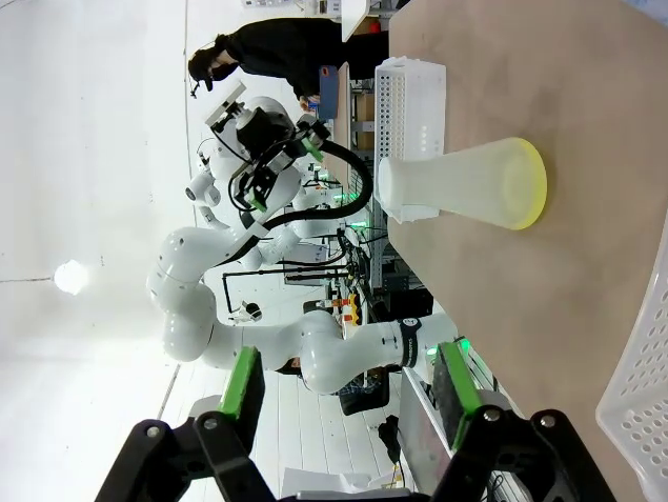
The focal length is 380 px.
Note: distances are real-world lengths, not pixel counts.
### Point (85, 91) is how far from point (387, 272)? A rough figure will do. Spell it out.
three hundred ninety-nine centimetres

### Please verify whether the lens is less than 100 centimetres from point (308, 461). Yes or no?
no

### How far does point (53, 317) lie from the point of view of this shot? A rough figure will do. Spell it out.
four hundred seven centimetres

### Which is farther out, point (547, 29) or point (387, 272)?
point (387, 272)

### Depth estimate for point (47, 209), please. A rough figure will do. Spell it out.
three hundred seventy-two centimetres

